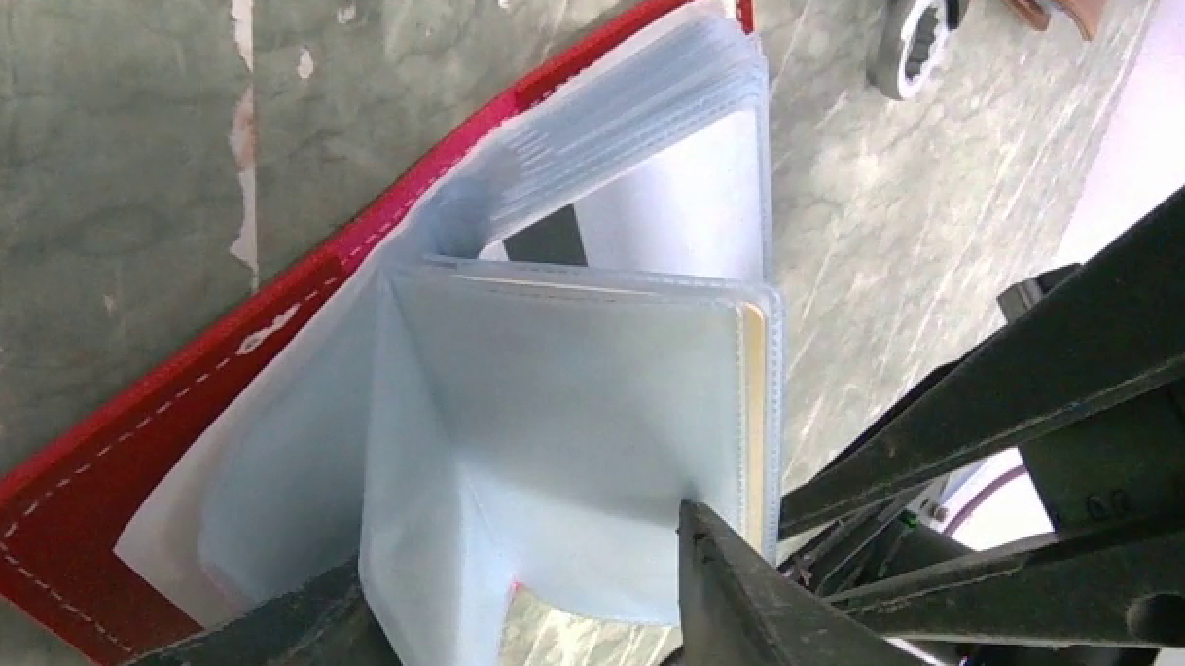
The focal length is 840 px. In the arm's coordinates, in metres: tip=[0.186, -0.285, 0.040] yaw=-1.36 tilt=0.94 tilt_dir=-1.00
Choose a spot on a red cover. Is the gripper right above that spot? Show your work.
Red cover: pixel (37, 528)
Going straight down, the gripper lands at: (566, 514)
Gap right in the image ≈ -0.068 m
Gap up in the image ≈ 0.027 m
Image right, in the arm's axes = (cos(yaw), sin(yaw)) = (cos(-1.36), sin(-1.36)) = (0.209, -0.978)
Image up, in the arm's axes = (-sin(yaw), cos(yaw)) = (0.978, 0.209)
Move = gap right * image right + gap up * image up = -0.068 * (0.209, -0.978) + 0.027 * (0.978, 0.209) = (0.012, 0.072) m
New position = tip + move = (0.186, -0.285) + (0.012, 0.072) = (0.198, -0.213) m
Length of the move = sqrt(0.012^2 + 0.072^2) = 0.073 m
Lined up (within 0.02 m)? 0.073 >= 0.02, so no
